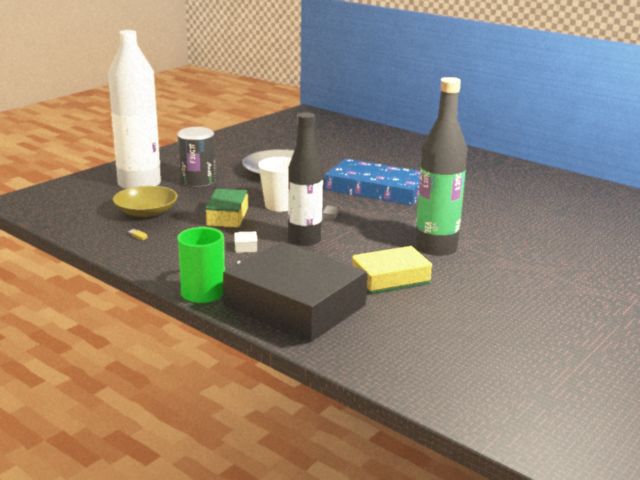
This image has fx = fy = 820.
estimated 3D distance, the block @ 246,242 to pixel 167,473 (m) ... 0.99
camera depth of the bottle @ 305,186 (m) ... 1.41
Distance (pixel 260,317, the cup @ 275,182) (m) ... 0.41
